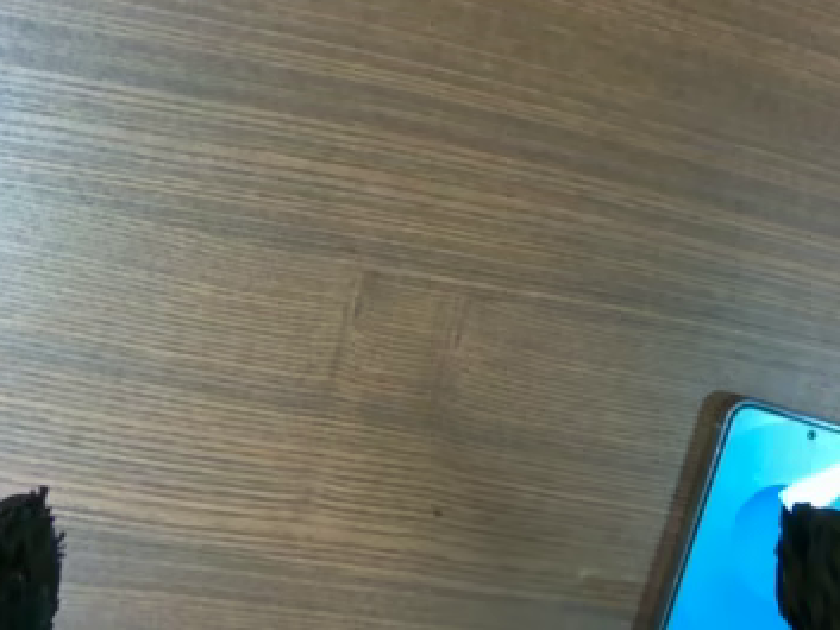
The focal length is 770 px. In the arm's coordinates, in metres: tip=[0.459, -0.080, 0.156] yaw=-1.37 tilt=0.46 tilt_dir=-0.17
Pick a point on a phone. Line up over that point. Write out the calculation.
Phone: at (793, 460)
Going straight down, the gripper lands at: (340, 357)
Offset right in the picture: about 0.168 m
Offset up in the picture: about -0.040 m
Picture right, in the arm's axes = (cos(yaw), sin(yaw)) = (cos(-1.37), sin(-1.37)) = (0.199, -0.980)
Picture up, in the arm's axes = (-sin(yaw), cos(yaw)) = (0.980, 0.199)
Move = offset right * picture right + offset up * picture up = 0.168 * (0.199, -0.980) + (-0.040) * (0.980, 0.199) = (-0.006, -0.173) m
Target = tip + move = (0.459, -0.080) + (-0.006, -0.173) = (0.453, -0.253) m
Distance to move = sqrt((-0.006)^2 + (-0.173)^2) = 0.173 m
Lined up already (within 0.02 m)? 0.173 >= 0.02, so no
